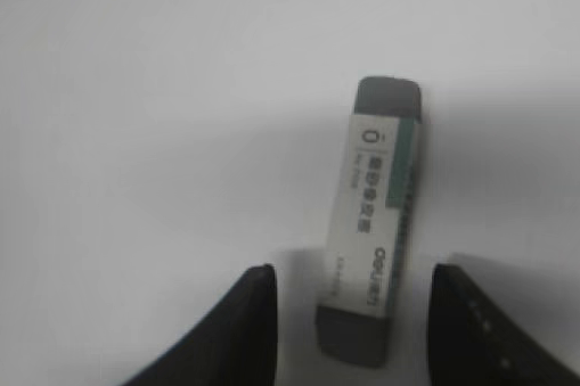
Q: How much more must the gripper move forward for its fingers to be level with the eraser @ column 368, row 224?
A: 0.010 m.
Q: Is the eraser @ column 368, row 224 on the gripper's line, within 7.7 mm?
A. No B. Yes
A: A. No
